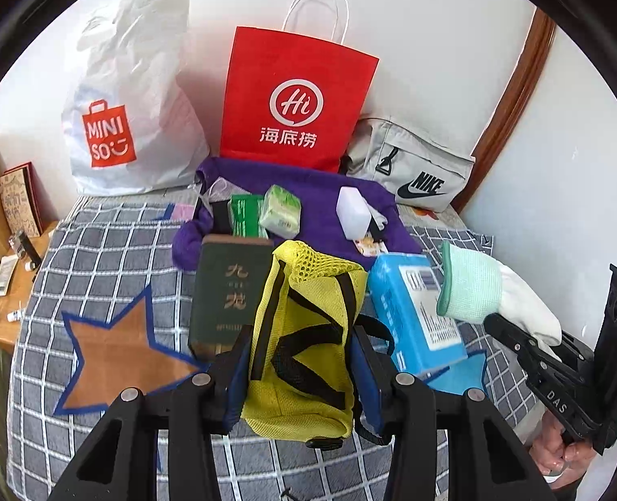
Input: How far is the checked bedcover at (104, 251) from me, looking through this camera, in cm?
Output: approx. 25.5 centimetres
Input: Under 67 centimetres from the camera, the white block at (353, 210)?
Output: yes
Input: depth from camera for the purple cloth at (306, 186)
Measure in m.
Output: approx. 0.451 metres
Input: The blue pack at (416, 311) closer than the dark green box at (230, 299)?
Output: no
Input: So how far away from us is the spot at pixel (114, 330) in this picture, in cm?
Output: approx. 19.8 centimetres
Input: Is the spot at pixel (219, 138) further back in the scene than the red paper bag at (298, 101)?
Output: yes
